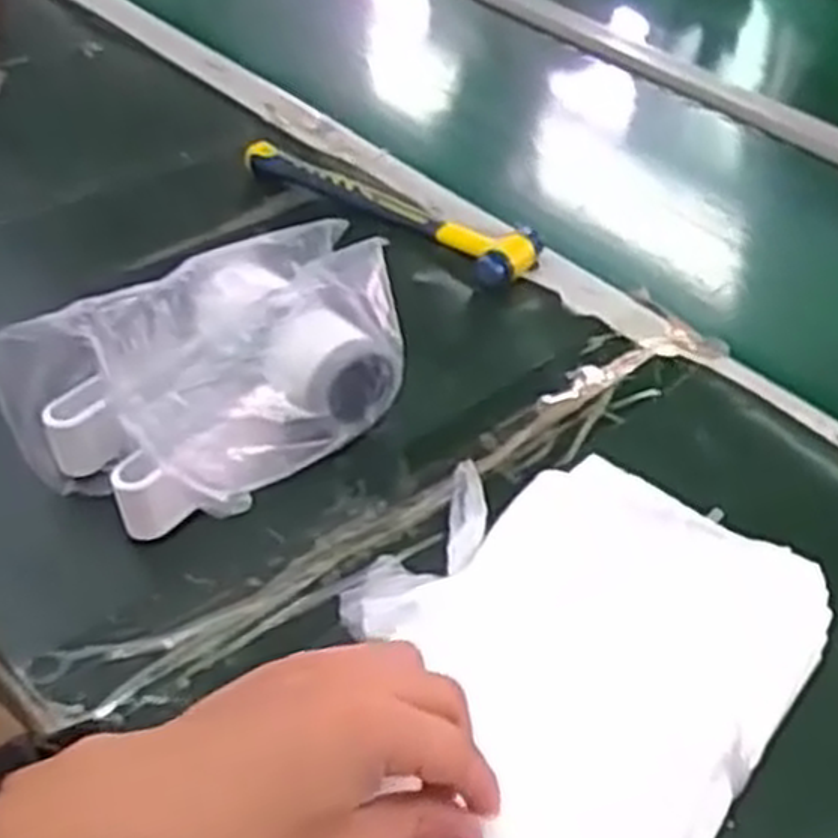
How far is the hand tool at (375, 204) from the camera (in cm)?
80.9
